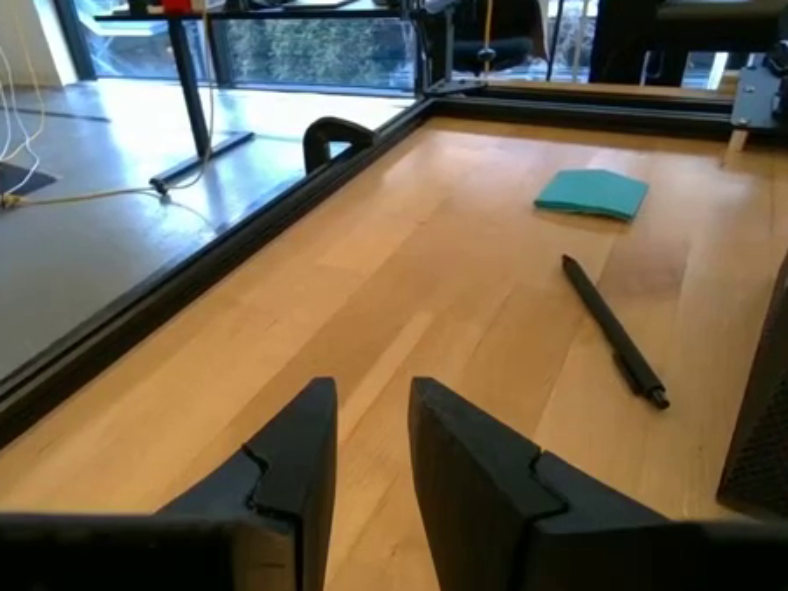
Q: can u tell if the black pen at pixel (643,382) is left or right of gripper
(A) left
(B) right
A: B
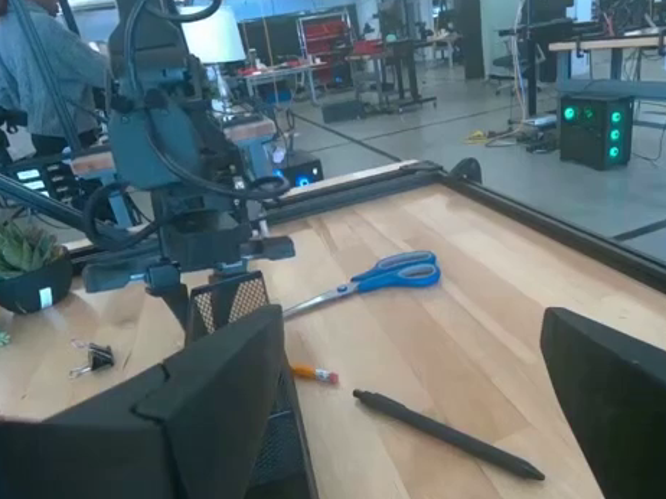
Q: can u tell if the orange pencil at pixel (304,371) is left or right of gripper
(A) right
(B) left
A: B
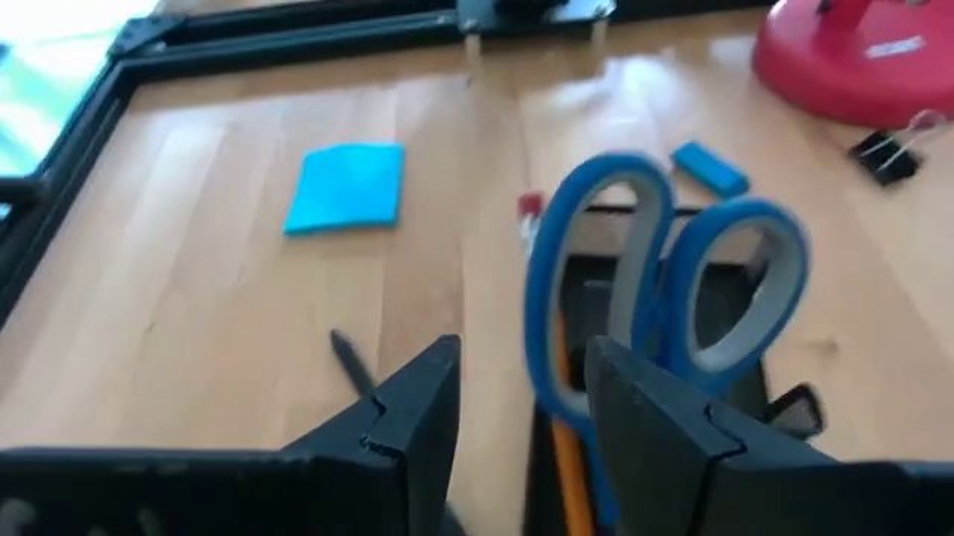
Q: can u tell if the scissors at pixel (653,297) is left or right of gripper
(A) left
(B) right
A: B
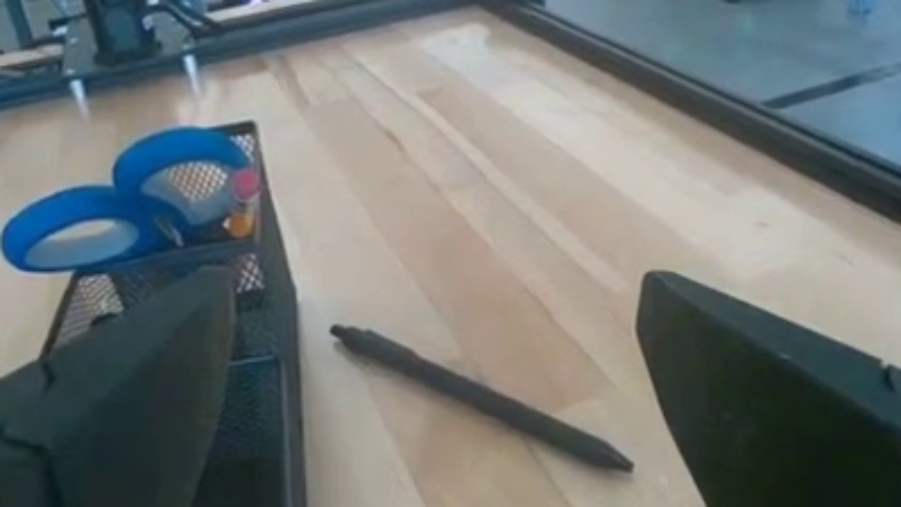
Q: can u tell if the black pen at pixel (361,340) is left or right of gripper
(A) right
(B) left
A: B
